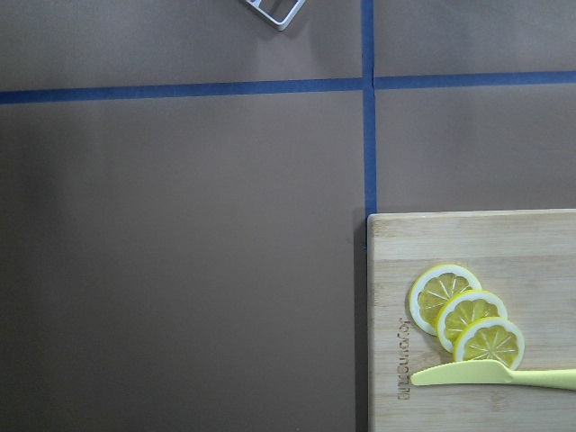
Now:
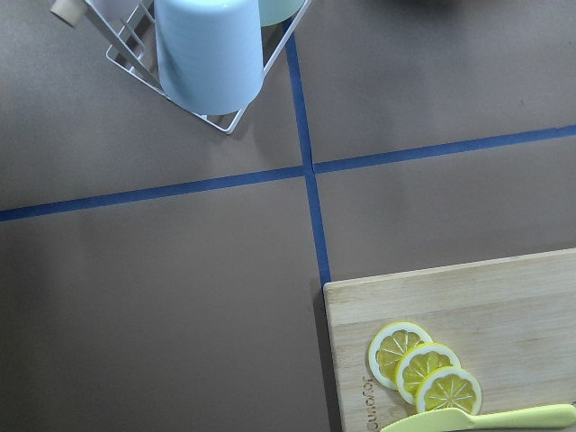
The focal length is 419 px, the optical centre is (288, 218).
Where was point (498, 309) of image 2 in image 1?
[556, 262]
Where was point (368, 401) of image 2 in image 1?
[402, 344]
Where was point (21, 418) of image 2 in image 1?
[23, 324]
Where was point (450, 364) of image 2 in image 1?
[497, 314]
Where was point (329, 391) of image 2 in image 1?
[360, 330]
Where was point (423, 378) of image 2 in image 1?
[466, 326]
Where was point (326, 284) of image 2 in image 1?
[371, 215]
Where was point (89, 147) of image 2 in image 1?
[118, 27]
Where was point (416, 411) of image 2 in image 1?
[453, 359]
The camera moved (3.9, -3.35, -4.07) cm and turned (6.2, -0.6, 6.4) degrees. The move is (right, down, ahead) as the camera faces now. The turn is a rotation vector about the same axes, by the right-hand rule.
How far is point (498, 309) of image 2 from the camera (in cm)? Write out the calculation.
Same point in image 1: (556, 262)
Lens distortion: small
With the camera's turn undone = (556, 262) rotated by (-6.2, 0.6, -6.4) degrees = (572, 278)
Parallax in x = 572 − 498 = 74 px
Pixels from centre = 572 − 288 = 284 px
Depth = (focal length × move right − pixels from centre × move ahead) / parallax = (419 × 3.9 − 284 × (-4.07)) / 74 = (1634.1 − (-1155.88)) / 74 = 2789.98 / 74 = 37.7 cm
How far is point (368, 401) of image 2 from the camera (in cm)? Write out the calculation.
Same point in image 1: (402, 344)
Lens distortion: small
With the camera's turn undone = (402, 344) rotated by (-6.2, 0.6, -6.4) degrees = (428, 381)
Parallax in x = 428 − 368 = 60 px
Pixels from centre = 428 − 288 = 140 px
Depth = (focal length × move right − pixels from centre × move ahead) / parallax = (419 × 3.9 − 140 × (-4.07)) / 60 = (1634.1 − (-569.8)) / 60 = 2203.9 / 60 = 36.7 cm
